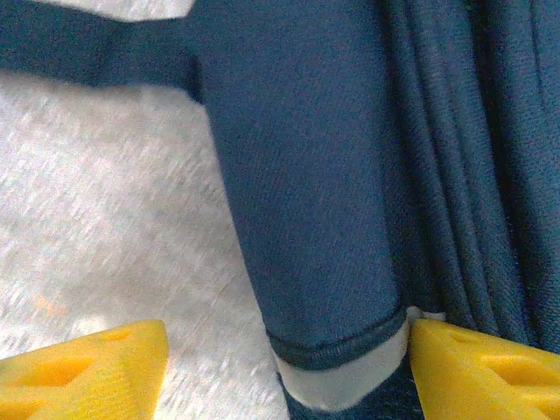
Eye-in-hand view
Question: Estimate the distance from the camera to the spot at (x=488, y=229). Give it in cm.
Answer: 8.2 centimetres

Question: Estimate the camera's range to the spot at (x=152, y=283). Give it in cm.
Answer: 11.2 centimetres

Question: how far is it the spot at (x=152, y=283) to the spot at (x=521, y=28)
Give it in cm.
Answer: 12.1 centimetres

Question: I'd like the distance from the camera to the spot at (x=507, y=360). Give it in cm.
Answer: 6.9 centimetres

Question: Camera distance of the spot at (x=10, y=212)? Give it in cm.
Answer: 9.9 centimetres

Question: In three-dimensional space, how far apart are the spot at (x=325, y=323) and the spot at (x=10, y=212)? Give it in cm.
Answer: 9.6 centimetres

Question: Between the spot at (x=488, y=229) and the spot at (x=528, y=207), what's the distance? Give it in cm.
Answer: 1.1 centimetres

Question: For this image, determine the depth of the spot at (x=325, y=323). Give it in cm.
Answer: 7.4 centimetres

